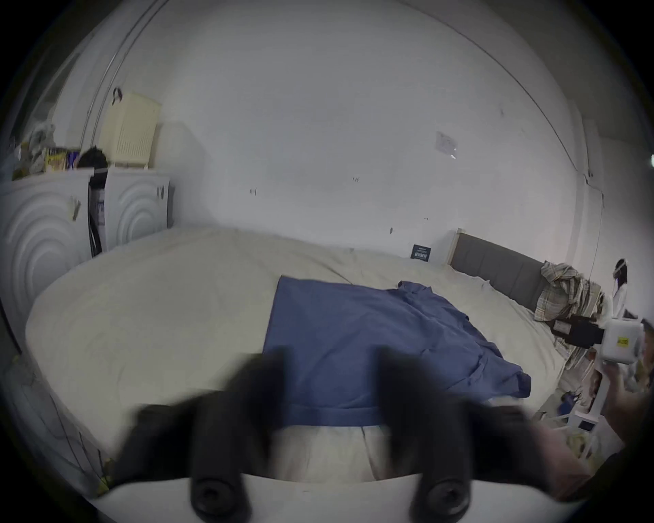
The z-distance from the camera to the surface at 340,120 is 105.7 cm.
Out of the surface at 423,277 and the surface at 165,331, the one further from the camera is the surface at 423,277.
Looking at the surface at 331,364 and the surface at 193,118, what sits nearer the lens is the surface at 331,364.
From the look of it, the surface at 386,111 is 105.6 cm from the camera.
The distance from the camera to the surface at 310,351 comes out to 33.9 cm.
